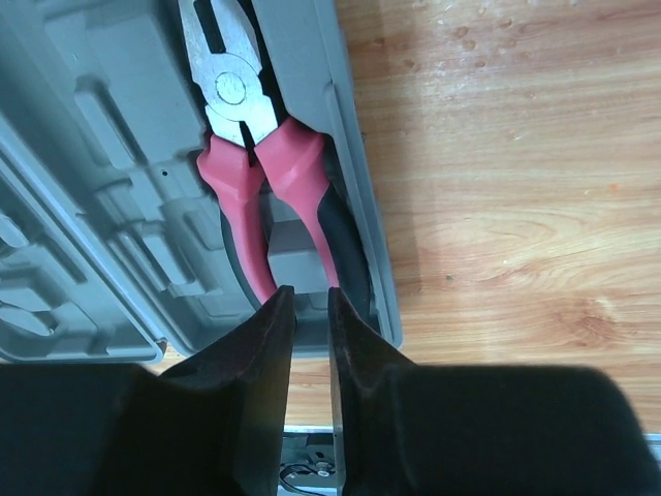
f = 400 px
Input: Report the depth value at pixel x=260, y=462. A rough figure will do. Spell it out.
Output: Eighty-two millimetres.
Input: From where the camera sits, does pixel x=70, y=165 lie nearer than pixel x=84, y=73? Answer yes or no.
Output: No.
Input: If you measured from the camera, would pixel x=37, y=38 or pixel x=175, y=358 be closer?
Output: Pixel x=37, y=38.
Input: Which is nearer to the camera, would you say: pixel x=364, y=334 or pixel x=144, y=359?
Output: Pixel x=364, y=334.
